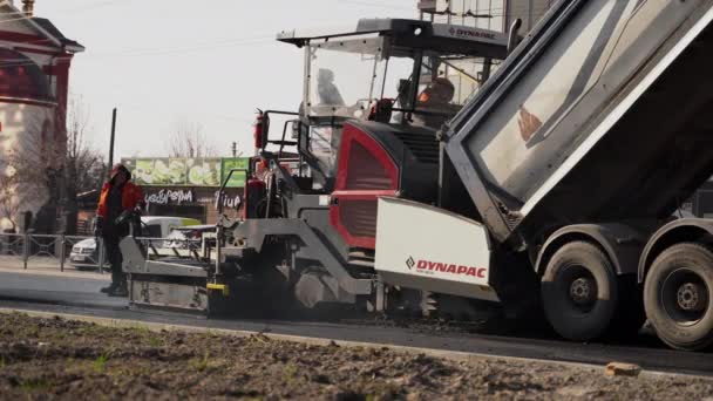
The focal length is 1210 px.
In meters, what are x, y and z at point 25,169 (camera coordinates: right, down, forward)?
(-13.96, -1.31, 51.03)

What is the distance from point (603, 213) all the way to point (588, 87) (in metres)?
1.45

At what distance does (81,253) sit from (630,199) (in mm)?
22409

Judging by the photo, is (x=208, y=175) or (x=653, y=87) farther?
(x=208, y=175)

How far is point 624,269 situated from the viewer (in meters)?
10.7

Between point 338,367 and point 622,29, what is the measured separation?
13.9 ft

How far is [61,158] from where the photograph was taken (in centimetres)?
5169

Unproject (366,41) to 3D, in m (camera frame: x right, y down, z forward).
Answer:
(0.11, -1.76, 13.44)

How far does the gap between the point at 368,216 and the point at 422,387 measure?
5.52 meters

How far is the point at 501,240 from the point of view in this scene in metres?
11.6

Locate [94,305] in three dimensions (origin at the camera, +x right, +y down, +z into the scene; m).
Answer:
(-3.45, 1.38, 15.94)

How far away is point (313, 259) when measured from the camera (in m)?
13.7

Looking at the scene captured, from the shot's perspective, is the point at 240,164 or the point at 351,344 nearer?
the point at 351,344

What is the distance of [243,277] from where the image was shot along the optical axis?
14562 millimetres

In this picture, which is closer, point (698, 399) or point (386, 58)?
point (698, 399)

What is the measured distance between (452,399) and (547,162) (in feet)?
15.0

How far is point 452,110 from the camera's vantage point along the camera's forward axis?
1365 centimetres

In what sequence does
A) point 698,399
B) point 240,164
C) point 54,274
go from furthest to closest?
point 240,164 → point 54,274 → point 698,399

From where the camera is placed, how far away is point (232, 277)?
14.6 m

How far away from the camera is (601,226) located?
10984mm

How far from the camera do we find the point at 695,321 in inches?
399

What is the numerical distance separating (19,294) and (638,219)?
10.1m

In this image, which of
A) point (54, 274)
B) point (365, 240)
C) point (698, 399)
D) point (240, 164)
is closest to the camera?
point (698, 399)
